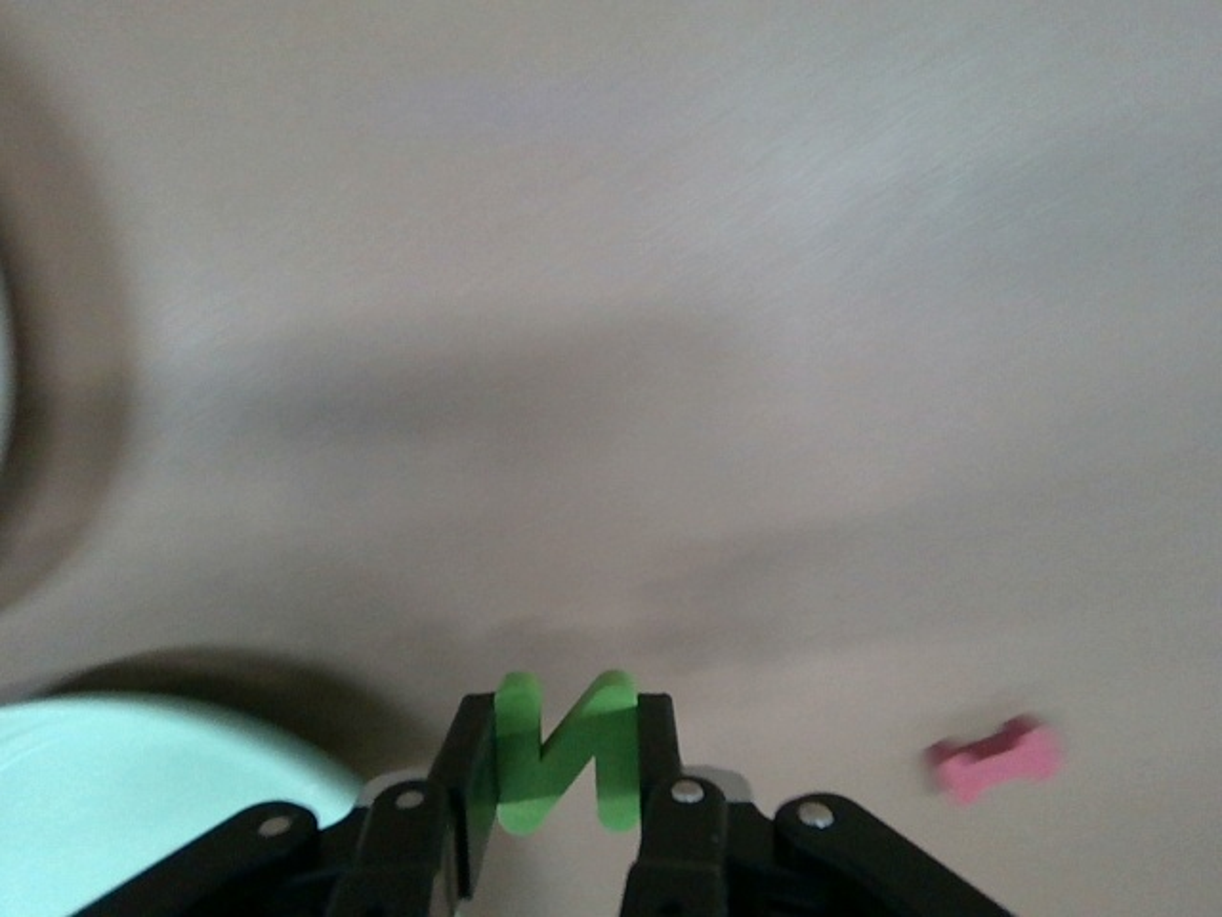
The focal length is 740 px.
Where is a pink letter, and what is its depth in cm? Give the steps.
Position in the image: (993, 761)
Opposite edges: (931, 780), (1058, 737)
Size in the image = sqrt((1058 - 931)^2 + (780 - 737)^2) = 134 px
Physical size: about 4.1 cm
Distance from the camera = focal length * physical size / size in the image = 740 * 4.1 / 134 = 22.6 cm
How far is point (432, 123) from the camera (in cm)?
18.5
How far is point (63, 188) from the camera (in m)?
0.190
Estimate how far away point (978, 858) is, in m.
0.229
